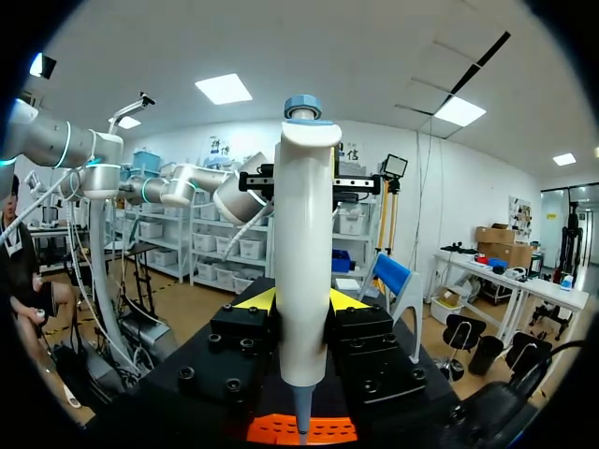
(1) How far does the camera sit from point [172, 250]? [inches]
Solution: 108.2 in
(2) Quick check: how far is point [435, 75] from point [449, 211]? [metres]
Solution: 2.119 m
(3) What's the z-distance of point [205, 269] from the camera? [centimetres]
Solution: 241.4 cm
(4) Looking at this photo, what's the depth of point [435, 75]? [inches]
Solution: 48.9 in
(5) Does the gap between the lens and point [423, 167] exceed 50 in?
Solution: Yep
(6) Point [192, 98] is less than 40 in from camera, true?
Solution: Nope
